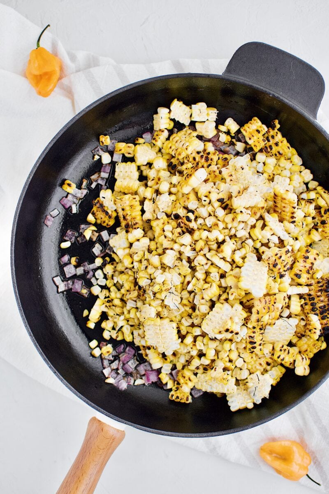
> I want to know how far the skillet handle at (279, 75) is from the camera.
44.8 cm
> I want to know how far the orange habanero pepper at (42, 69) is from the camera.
49.0 cm
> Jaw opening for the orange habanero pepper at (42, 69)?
3.0 cm
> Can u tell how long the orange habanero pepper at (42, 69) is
5.9 cm
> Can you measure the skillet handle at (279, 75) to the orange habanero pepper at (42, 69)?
20.4 cm
